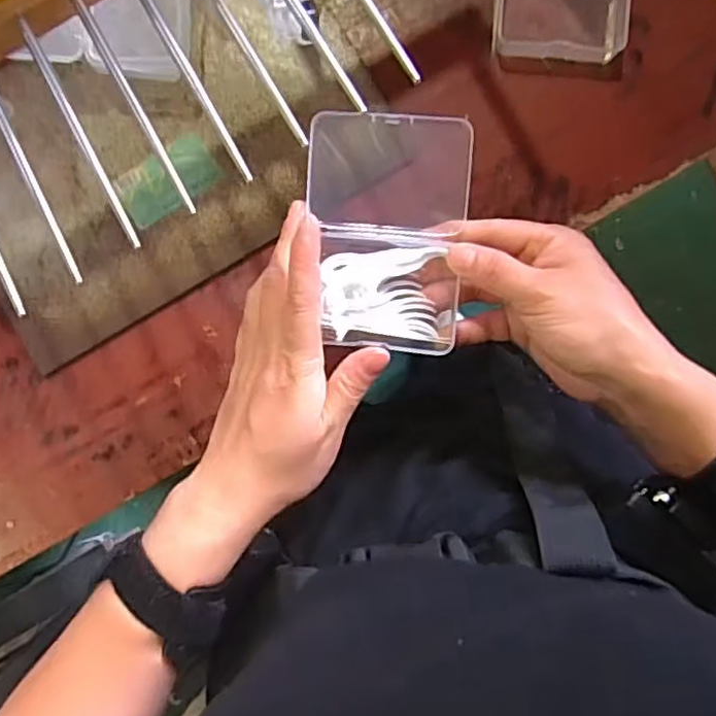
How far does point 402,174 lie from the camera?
45.1 cm

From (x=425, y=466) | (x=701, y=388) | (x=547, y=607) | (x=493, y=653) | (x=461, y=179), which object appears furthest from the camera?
(x=461, y=179)

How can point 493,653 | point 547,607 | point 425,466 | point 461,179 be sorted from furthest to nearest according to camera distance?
point 461,179 → point 425,466 → point 547,607 → point 493,653

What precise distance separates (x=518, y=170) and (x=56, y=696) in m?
0.40

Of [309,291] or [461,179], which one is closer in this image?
[309,291]

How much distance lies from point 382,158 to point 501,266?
16.8 cm

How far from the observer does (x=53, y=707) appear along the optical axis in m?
0.31

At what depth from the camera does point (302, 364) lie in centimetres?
32.3

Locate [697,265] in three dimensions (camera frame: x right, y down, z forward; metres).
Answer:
(0.776, -0.212, 1.456)

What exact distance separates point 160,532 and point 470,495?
0.512ft

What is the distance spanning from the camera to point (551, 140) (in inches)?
17.46

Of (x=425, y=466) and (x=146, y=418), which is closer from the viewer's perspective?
(x=425, y=466)

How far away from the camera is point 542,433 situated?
15.21 inches

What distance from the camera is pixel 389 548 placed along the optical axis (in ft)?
1.04

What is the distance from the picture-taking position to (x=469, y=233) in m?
0.34

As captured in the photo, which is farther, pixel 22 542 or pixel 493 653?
pixel 22 542

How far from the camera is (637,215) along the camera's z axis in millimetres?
1414

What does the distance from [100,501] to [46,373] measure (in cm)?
9.5

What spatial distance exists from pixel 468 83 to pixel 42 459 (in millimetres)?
392

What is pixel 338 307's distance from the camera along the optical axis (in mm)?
342

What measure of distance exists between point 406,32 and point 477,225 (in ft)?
0.61

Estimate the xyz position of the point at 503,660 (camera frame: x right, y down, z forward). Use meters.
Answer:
(0.042, 0.086, 0.191)

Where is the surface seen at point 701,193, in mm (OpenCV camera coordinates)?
(759, -365, 1403)
